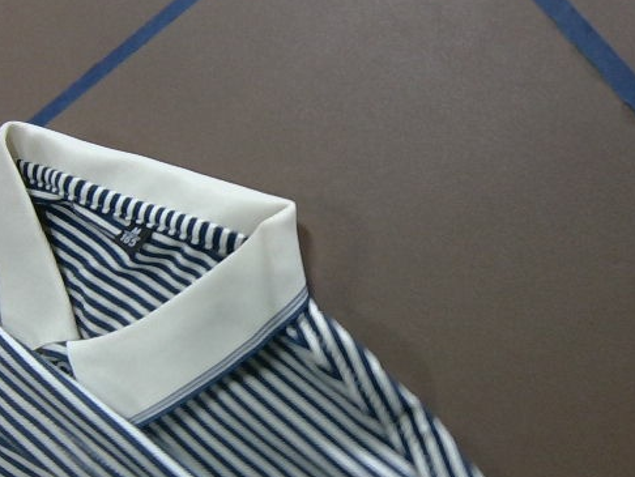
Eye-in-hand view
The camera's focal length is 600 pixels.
How far away from the viewer does pixel (439, 384) sit?
22.4cm
Need the farther of pixel (319, 315) and pixel (3, 65) from the camera.
Pixel (3, 65)
Pixel (501, 340): more than 10cm from the lens or not?
Yes
Could you check if pixel (225, 386) is closer to the camera than 12cm?
No
What distance separates pixel (558, 303) from the camera?
21.6cm
